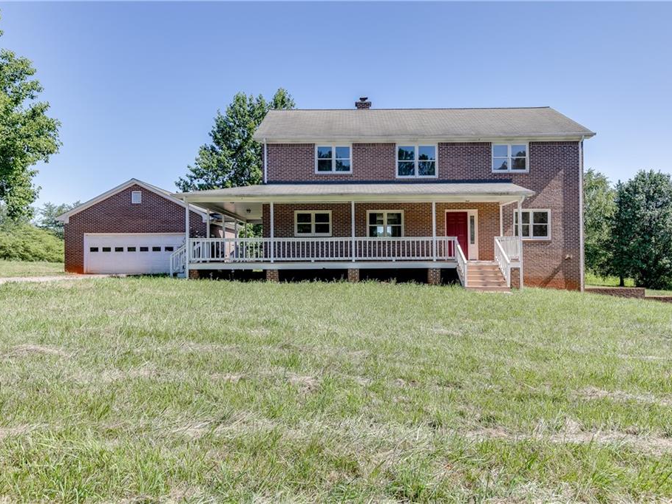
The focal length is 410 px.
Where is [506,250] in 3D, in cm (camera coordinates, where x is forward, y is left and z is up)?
(1555, -656, 5)

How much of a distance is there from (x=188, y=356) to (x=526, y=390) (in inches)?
156

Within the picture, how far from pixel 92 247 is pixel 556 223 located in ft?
73.4

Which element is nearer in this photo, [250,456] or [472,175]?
[250,456]

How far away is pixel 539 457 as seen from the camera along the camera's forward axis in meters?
2.88

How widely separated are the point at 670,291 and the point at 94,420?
99.7ft

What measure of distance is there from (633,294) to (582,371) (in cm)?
1343

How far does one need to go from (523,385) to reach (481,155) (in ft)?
48.5

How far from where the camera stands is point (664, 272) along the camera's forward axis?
85.0ft

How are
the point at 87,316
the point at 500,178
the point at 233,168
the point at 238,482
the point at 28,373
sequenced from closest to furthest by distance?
1. the point at 238,482
2. the point at 28,373
3. the point at 87,316
4. the point at 500,178
5. the point at 233,168

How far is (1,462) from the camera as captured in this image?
2.68 meters

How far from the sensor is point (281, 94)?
112ft

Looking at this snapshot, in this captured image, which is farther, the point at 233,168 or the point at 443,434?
the point at 233,168

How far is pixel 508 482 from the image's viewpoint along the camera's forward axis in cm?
261

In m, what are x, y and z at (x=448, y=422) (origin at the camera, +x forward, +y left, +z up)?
(3.44, -0.95, -1.44)

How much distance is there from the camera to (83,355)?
16.7ft

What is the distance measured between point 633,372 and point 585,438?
236cm

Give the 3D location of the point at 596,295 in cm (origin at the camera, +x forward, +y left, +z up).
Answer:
(1393, -898, -151)

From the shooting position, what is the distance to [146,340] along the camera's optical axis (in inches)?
231

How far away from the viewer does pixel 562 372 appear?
16.0 feet

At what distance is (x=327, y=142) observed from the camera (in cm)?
1757

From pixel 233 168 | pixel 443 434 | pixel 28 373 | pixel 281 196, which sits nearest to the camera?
pixel 443 434

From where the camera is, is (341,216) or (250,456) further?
(341,216)
